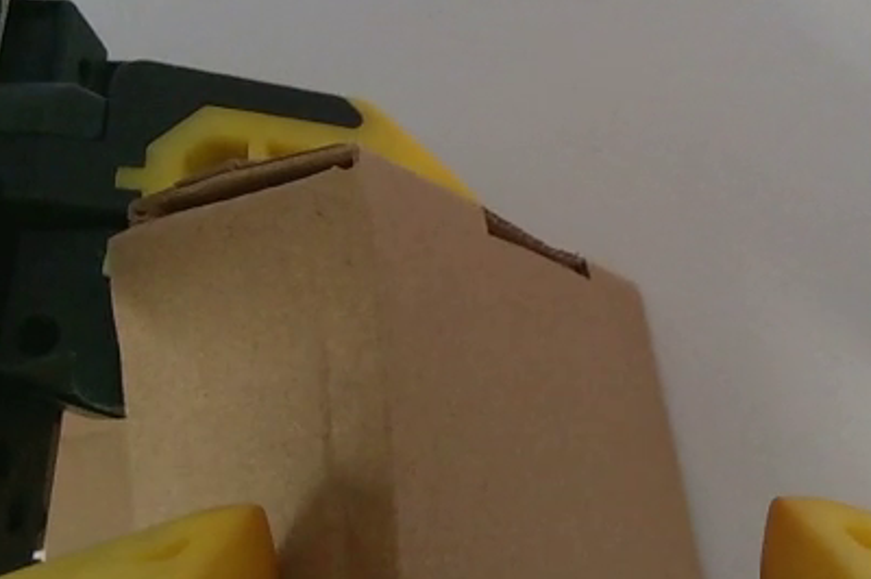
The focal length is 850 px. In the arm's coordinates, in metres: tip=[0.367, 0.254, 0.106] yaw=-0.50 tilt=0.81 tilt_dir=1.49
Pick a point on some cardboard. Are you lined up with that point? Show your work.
Cardboard: pixel (360, 358)
Where the gripper would land if lowered straight down: (666, 506)
Offset right in the picture ≈ -0.017 m
Offset up in the picture ≈ 0.020 m
Picture right, in the arm's axes = (cos(yaw), sin(yaw)) = (cos(-0.50), sin(-0.50)) = (0.878, -0.479)
Picture up, in the arm's axes = (-sin(yaw), cos(yaw)) = (0.479, 0.878)
Move = offset right × picture right + offset up × picture up = -0.017 × (0.878, -0.479) + 0.020 × (0.479, 0.878) = (-0.005, 0.026) m
Target = tip + move = (0.367, 0.254) + (-0.005, 0.026) = (0.362, 0.280) m
Distance to move = √((-0.005)² + 0.026²) = 0.026 m
Lined up (within 0.02 m)? 0.026 ≥ 0.02, so no
